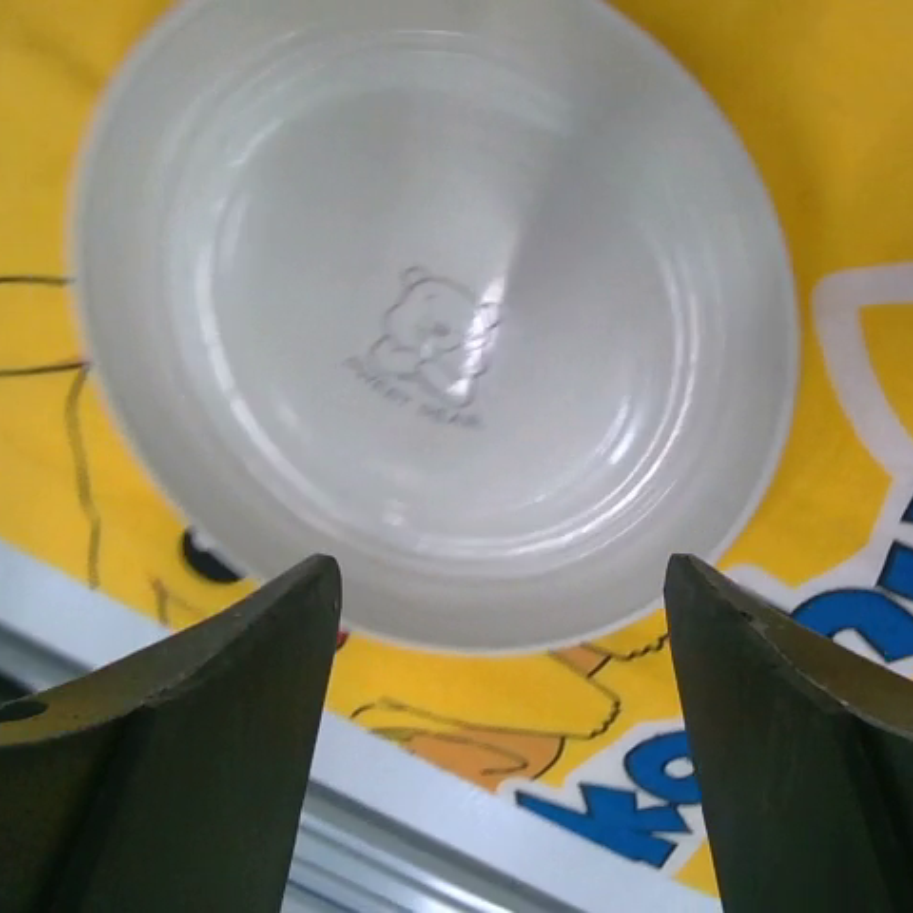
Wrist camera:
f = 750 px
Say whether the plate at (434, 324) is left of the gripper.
Yes.
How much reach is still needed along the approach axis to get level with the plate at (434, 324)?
About 8.8 centimeters.
